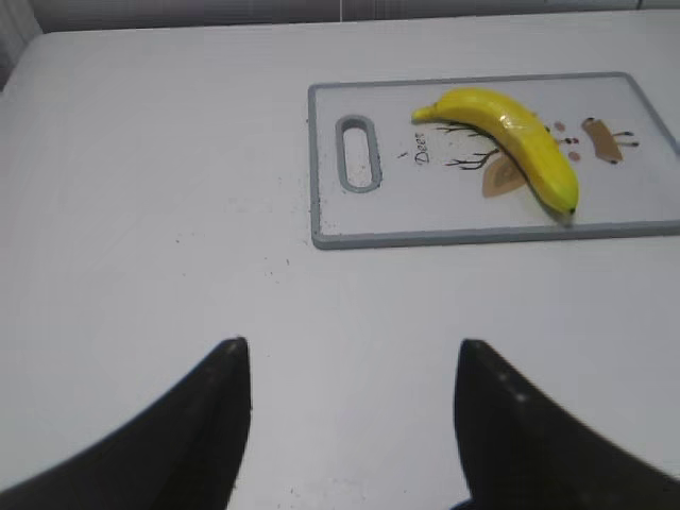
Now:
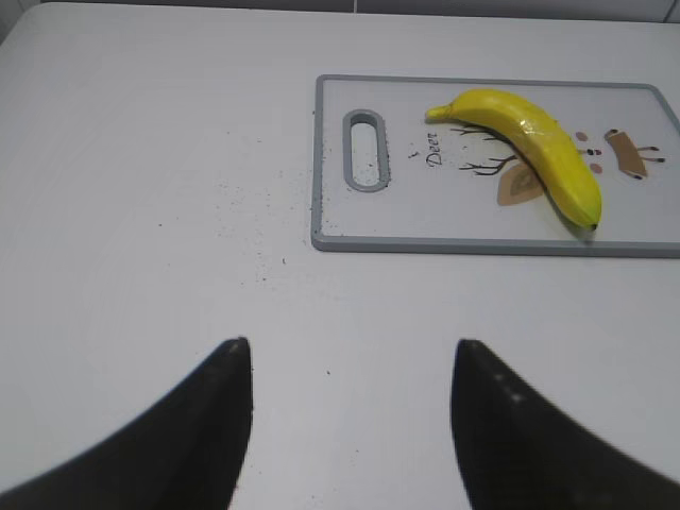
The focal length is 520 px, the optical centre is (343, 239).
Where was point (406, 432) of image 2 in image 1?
[407, 409]
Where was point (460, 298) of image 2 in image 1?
[451, 284]
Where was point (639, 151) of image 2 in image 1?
[614, 137]
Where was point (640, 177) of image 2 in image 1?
[615, 162]
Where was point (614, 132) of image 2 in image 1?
[591, 120]
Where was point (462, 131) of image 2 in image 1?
[447, 129]
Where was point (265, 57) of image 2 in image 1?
[258, 71]
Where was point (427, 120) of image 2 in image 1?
[414, 121]
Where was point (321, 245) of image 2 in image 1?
[321, 245]
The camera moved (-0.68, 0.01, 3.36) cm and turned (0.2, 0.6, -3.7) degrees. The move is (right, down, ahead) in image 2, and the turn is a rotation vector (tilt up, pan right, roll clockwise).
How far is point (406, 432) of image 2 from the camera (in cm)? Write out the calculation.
Same point in image 1: (407, 409)
Lens distortion: small
With the camera's turn undone = (407, 409) rotated by (-0.2, -0.6, 3.7) degrees = (390, 414)
Parallax in y = 414 - 432 = -18 px
Pixels from centre = 414 - 239 = 175 px
Depth = (focal length × move down - pixels from centre × move ahead) / parallax = (520 × 0.01 - 175 × 3.36) / (-18) = (5.2 - 588) / (-18) = -582.8 / (-18) = 32.4 cm
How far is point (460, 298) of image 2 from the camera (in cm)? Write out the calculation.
Same point in image 1: (451, 284)
Lens distortion: small
With the camera's turn undone = (451, 284) rotated by (-0.2, -0.6, 3.7) degrees = (442, 292)
Parallax in x = 442 - 460 = -18 px
Pixels from centre = 442 - 343 = 99 px
Depth = (focal length × move right - pixels from centre × move ahead) / parallax = (520 × (-0.68) - 99 × 3.36) / (-18) = (-353.6 - 332.64) / (-18) = -686.24 / (-18) = 38.1 cm
